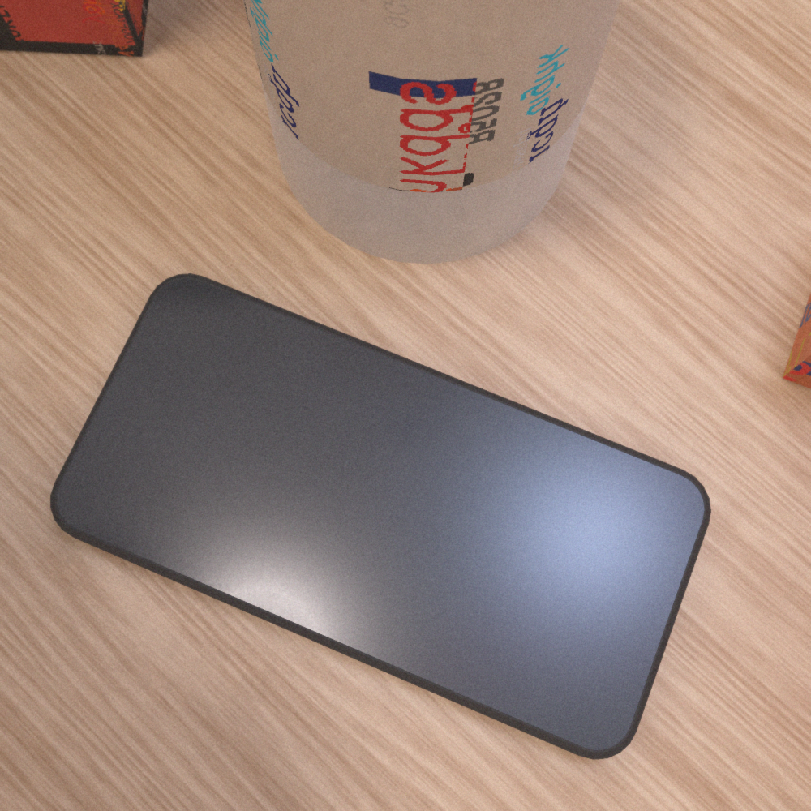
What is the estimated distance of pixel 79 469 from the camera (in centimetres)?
24.6

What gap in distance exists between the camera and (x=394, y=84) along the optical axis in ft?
0.624

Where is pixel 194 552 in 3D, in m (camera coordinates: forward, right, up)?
(0.242, -0.047, -0.033)

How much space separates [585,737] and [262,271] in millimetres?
133

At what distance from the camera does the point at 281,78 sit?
213 millimetres

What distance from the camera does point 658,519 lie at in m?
0.245

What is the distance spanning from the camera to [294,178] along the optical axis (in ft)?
0.850

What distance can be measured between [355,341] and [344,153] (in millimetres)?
49

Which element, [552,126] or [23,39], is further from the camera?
[23,39]

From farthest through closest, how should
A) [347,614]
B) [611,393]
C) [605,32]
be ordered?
[611,393], [347,614], [605,32]

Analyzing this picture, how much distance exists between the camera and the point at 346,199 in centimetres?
24.3

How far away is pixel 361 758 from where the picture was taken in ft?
0.783

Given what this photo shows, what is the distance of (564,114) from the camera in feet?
0.729

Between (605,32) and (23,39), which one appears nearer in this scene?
(605,32)

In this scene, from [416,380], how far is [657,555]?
0.221 ft

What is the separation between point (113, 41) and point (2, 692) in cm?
16.1

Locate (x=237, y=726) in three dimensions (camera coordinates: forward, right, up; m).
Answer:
(0.240, -0.037, -0.071)

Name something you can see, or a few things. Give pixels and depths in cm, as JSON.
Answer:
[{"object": "phone", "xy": [388, 512], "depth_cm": 24.4}]
